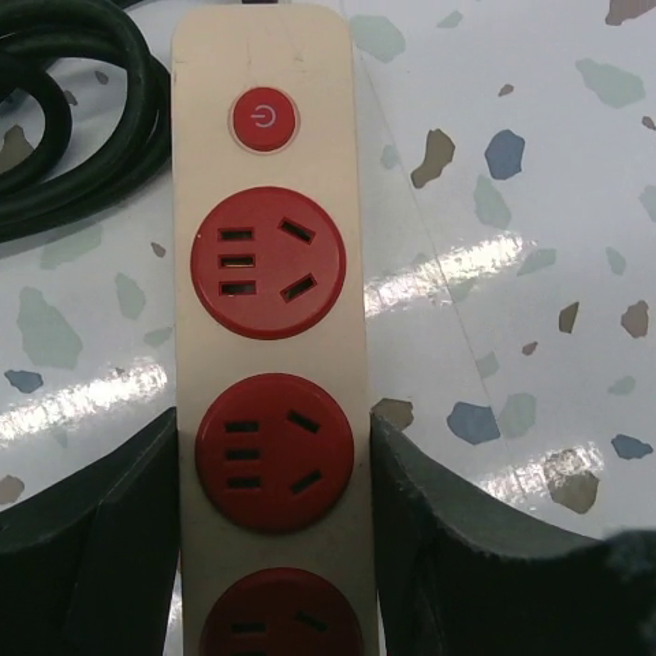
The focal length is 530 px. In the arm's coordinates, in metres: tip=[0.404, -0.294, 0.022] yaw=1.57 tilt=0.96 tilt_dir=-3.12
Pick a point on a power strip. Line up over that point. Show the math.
Power strip: pixel (272, 361)
Going straight down, the gripper lands at: (277, 420)
Gap right in the image ≈ 0.001 m
Gap up in the image ≈ 0.014 m
Image right, in the arm's axes = (cos(yaw), sin(yaw)) = (cos(1.57), sin(1.57)) = (0.001, 1.000)
Image up, in the arm's axes = (-sin(yaw), cos(yaw)) = (-1.000, 0.001)
Move = gap right * image right + gap up * image up = 0.001 * (0.001, 1.000) + 0.014 * (-1.000, 0.001) = (-0.014, 0.001) m
New position = tip + move = (0.404, -0.294) + (-0.014, 0.001) = (0.390, -0.293) m
Length of the move = sqrt((-0.014)^2 + 0.001^2) = 0.014 m
Lined up already (within 0.02 m)? 0.014 < 0.02, so yes
